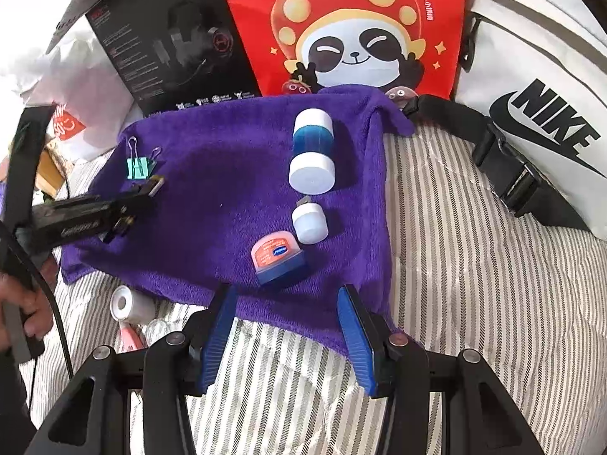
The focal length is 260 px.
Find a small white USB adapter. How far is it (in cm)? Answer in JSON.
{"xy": [309, 225], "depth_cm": 17.5}
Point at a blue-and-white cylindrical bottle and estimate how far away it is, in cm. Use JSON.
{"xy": [312, 157], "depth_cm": 18.6}
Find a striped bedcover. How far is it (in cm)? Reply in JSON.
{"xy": [469, 295], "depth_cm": 14.6}
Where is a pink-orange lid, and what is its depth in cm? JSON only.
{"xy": [279, 258], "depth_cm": 16.7}
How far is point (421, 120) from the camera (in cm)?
23.8
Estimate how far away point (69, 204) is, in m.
0.184
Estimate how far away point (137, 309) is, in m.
0.173
